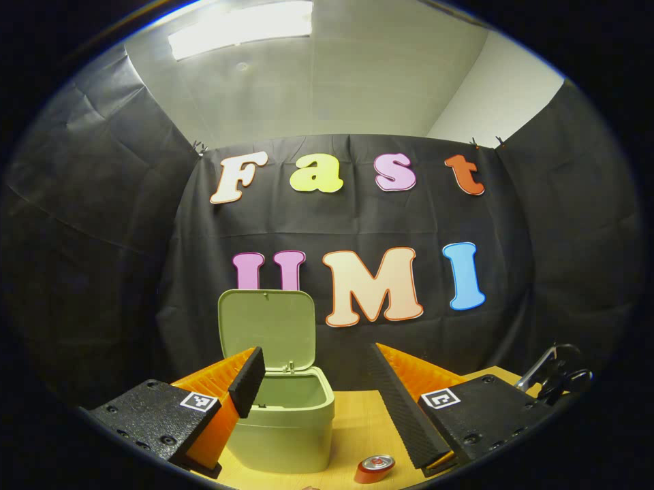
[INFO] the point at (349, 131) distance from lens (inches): 87.8
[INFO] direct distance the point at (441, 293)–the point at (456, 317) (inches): 4.8
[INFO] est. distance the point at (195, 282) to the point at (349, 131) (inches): 93.8
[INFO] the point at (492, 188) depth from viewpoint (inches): 29.3
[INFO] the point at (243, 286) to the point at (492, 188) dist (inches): 45.5
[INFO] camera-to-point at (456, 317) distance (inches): 25.4
